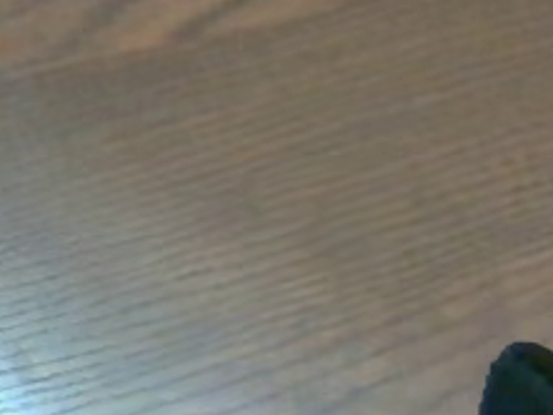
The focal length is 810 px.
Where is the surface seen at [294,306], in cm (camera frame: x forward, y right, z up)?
(32.3, 0.5, -3.7)

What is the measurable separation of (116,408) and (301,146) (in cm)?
12.3

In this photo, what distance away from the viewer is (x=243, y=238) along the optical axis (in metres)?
0.317

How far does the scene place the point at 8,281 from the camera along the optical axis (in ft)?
0.998

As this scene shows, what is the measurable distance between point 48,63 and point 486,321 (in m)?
0.190

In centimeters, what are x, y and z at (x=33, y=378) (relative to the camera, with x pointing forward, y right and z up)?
(31.1, -9.3, -6.7)

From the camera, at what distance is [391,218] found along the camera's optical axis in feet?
1.066

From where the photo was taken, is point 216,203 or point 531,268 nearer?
point 216,203

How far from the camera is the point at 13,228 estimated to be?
30.2cm

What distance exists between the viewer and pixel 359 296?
0.327 meters

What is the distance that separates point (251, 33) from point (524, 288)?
0.455 feet

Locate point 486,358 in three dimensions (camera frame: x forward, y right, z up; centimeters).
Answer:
(33.7, 7.5, -5.5)

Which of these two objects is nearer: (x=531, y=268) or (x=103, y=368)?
(x=103, y=368)

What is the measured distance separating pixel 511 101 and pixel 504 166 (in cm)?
2.4

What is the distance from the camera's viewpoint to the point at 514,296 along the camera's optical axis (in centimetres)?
33.6

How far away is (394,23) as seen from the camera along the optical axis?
1.037 feet

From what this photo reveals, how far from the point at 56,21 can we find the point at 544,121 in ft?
0.607

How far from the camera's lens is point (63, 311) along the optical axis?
30.9 cm

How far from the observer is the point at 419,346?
333 millimetres

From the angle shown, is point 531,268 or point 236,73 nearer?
point 236,73
